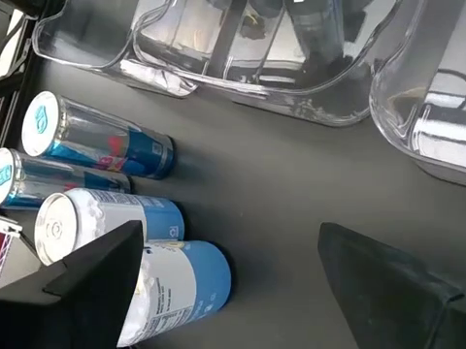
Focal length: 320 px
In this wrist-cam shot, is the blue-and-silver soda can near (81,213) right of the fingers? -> no
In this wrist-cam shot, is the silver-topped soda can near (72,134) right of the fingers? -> no
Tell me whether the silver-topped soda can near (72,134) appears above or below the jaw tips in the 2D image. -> above
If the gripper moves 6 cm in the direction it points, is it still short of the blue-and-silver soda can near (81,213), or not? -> yes
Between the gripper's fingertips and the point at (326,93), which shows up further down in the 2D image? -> the gripper's fingertips
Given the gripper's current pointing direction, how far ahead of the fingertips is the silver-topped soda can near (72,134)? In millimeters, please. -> 143
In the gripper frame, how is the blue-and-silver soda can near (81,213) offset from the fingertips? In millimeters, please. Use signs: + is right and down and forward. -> -99, 51, 110
